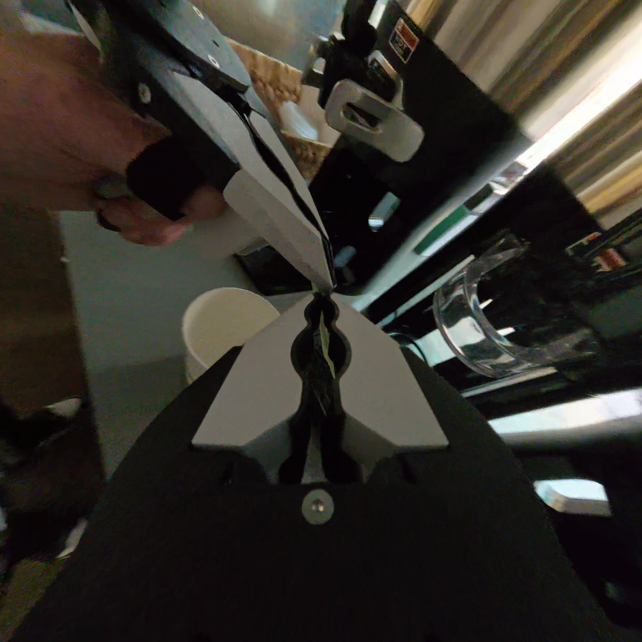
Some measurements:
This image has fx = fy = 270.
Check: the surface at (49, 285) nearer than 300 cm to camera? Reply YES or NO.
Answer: YES
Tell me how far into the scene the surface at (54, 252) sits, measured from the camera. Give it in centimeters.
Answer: Roughly 126.7 cm.
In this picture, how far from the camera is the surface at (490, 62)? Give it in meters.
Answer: The surface at (490, 62) sits about 0.252 m away.
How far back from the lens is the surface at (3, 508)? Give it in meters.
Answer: Close to 0.516 m.
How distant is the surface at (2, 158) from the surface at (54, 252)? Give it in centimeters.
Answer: Estimated: 162.1 cm.
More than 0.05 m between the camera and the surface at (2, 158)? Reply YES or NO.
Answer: YES
